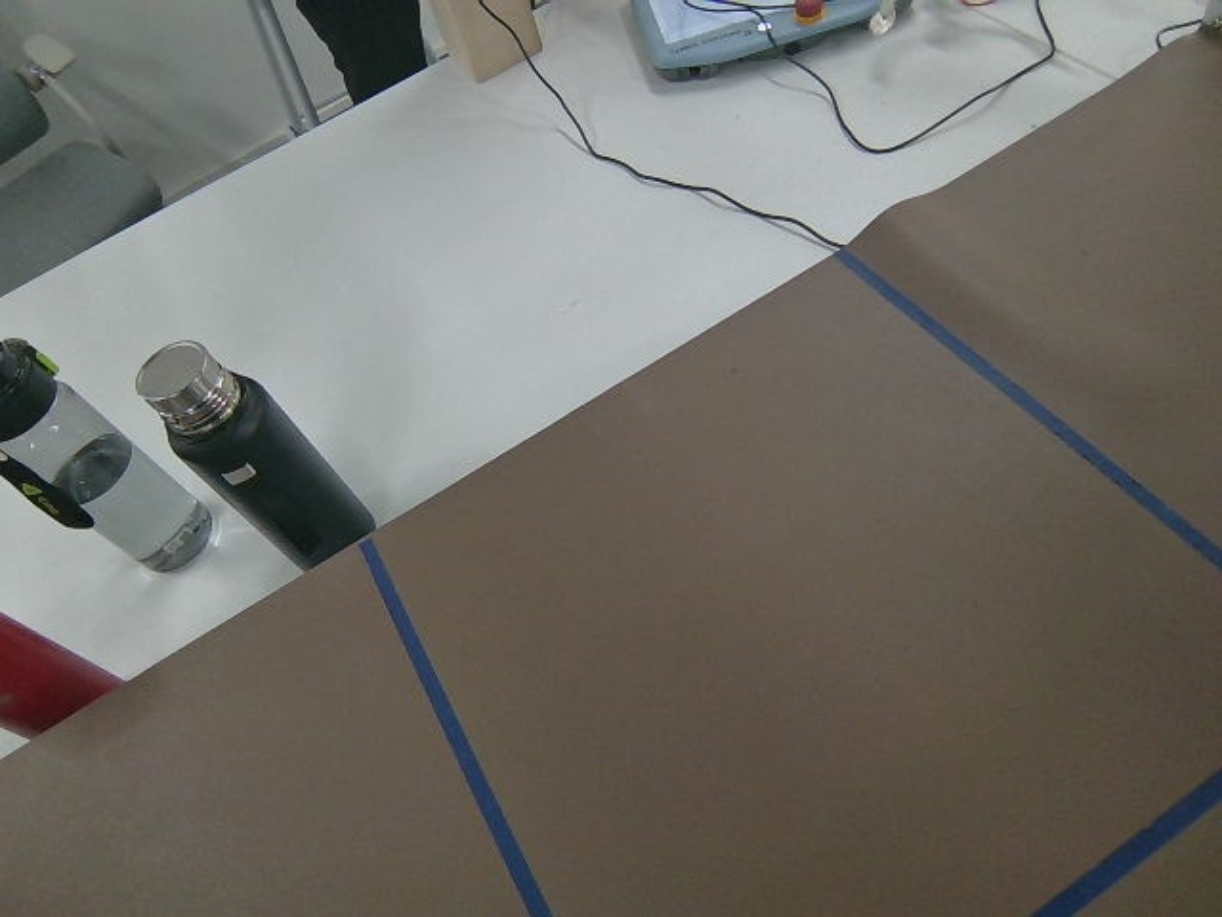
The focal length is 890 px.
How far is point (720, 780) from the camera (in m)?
0.469
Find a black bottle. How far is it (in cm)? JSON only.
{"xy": [226, 428], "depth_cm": 56.7}
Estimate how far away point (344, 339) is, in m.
0.876
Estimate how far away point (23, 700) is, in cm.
59.1
